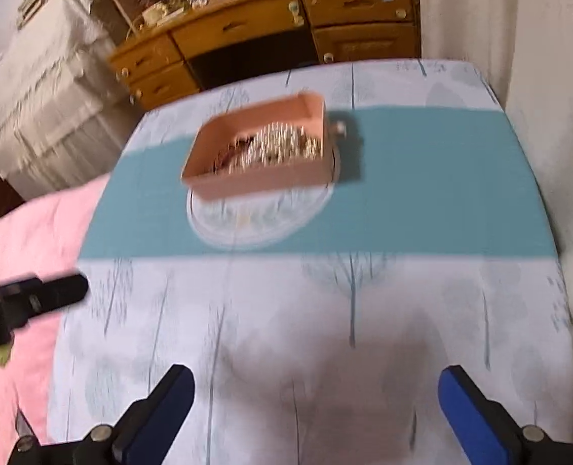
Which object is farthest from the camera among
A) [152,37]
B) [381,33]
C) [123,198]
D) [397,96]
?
[152,37]

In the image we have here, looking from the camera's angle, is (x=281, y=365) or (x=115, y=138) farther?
(x=115, y=138)

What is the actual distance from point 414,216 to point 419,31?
86.9cm

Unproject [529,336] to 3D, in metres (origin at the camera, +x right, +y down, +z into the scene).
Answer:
(0.209, 0.082, 0.195)

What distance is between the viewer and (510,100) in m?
0.31

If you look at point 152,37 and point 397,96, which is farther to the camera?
point 152,37

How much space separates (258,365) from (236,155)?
270 mm

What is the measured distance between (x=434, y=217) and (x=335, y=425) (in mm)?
216

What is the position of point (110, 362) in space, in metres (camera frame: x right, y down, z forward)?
(-0.225, 0.150, 0.316)

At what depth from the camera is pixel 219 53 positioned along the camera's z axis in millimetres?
1187

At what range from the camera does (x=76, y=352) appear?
34.4cm

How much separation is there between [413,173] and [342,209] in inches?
3.55

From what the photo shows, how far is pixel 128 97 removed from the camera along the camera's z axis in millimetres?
1249

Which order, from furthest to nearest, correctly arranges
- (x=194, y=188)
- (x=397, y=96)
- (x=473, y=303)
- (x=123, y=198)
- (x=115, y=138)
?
(x=115, y=138) > (x=123, y=198) > (x=397, y=96) > (x=194, y=188) > (x=473, y=303)

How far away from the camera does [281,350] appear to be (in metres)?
0.26

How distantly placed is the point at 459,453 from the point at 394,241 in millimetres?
201

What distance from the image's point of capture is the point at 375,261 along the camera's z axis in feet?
0.91

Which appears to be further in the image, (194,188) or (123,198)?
(123,198)

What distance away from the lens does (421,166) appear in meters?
0.32

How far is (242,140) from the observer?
0.41 m

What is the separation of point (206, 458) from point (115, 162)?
5.198ft

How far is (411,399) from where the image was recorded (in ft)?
0.67

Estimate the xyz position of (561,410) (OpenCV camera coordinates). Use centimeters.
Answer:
(23.1, 14.1, 14.9)
